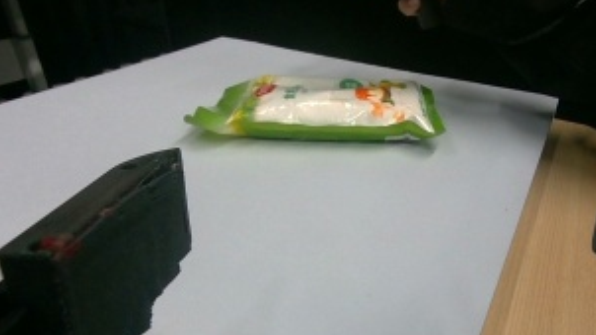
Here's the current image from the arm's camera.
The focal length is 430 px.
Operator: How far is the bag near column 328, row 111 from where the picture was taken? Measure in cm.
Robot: It's roughly 37.5 cm from the lens.
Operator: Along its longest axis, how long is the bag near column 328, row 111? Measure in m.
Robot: around 0.206 m
